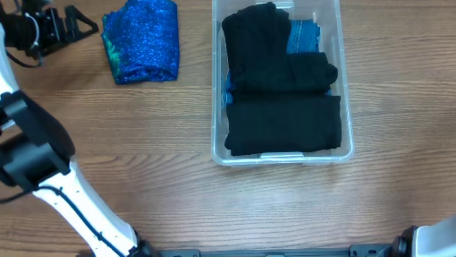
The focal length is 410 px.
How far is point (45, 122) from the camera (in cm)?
52.6
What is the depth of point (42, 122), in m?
0.520
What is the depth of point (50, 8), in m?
0.743
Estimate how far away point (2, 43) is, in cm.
59.9
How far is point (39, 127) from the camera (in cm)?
52.2
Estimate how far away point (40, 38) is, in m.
0.740
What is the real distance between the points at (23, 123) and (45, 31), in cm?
29.4
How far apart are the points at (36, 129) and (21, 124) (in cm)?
1.7
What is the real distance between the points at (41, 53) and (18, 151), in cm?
34.2
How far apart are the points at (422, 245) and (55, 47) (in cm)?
72.9
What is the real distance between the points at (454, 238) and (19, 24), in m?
0.761
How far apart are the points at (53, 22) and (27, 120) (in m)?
0.295
